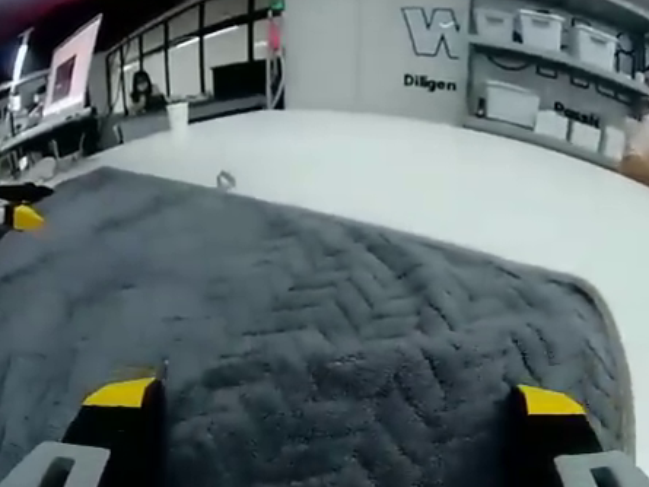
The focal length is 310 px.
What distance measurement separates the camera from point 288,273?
18.7 centimetres

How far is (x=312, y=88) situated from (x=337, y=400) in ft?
9.687

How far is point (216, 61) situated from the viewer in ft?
12.292

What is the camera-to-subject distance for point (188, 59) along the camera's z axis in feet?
12.993

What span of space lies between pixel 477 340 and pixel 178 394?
0.140 meters

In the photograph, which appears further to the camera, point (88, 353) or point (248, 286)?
point (248, 286)

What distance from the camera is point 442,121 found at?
2337 millimetres

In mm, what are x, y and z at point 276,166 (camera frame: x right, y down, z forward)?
(-65, -103, 402)

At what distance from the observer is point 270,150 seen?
0.485 metres

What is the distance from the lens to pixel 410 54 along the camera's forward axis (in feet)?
7.223

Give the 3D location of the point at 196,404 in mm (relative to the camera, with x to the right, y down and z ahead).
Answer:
(-52, 65, 105)

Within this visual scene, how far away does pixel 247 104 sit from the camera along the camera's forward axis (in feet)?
8.463

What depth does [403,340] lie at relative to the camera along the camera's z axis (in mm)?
137

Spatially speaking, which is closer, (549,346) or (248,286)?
(549,346)

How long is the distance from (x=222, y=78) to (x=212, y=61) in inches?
28.28

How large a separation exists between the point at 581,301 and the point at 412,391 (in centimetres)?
14.2

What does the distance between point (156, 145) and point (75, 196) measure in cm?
34.2

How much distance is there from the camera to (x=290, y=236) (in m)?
0.227

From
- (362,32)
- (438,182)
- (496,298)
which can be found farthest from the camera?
(362,32)

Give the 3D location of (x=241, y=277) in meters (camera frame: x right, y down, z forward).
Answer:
(-0.051, 0.021, 0.184)

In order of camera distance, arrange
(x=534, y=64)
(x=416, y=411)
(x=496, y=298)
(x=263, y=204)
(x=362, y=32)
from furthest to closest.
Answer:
(x=362, y=32) > (x=534, y=64) > (x=263, y=204) > (x=496, y=298) > (x=416, y=411)

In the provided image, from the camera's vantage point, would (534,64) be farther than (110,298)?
Yes

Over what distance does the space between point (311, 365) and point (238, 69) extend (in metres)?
3.938
